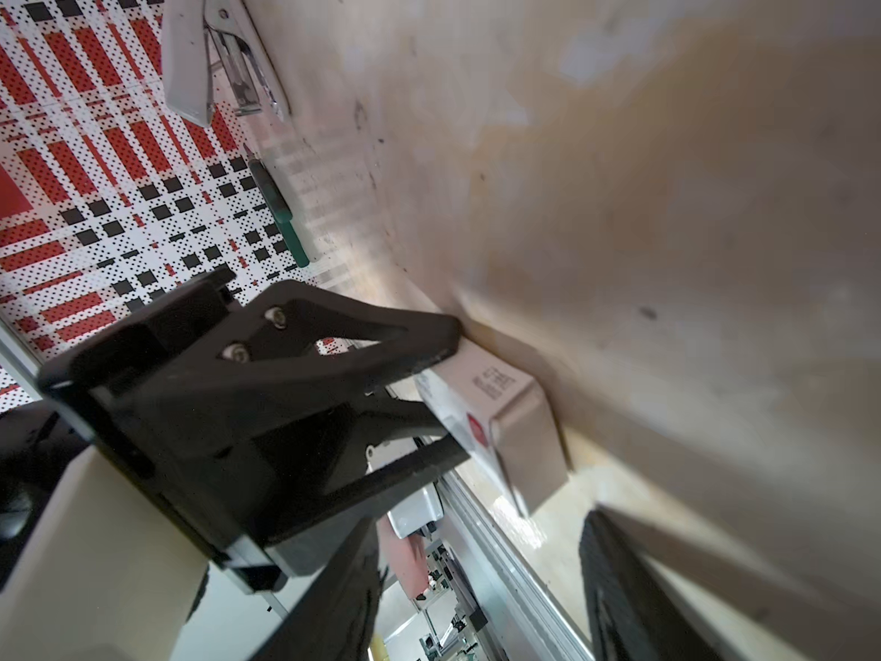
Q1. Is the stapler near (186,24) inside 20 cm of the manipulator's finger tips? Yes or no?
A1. No.

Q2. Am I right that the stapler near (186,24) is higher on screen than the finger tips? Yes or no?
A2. Yes.

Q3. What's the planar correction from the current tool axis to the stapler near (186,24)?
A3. 13.3 cm left, 12.7 cm up.

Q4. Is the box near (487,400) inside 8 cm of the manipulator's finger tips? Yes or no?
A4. Yes.

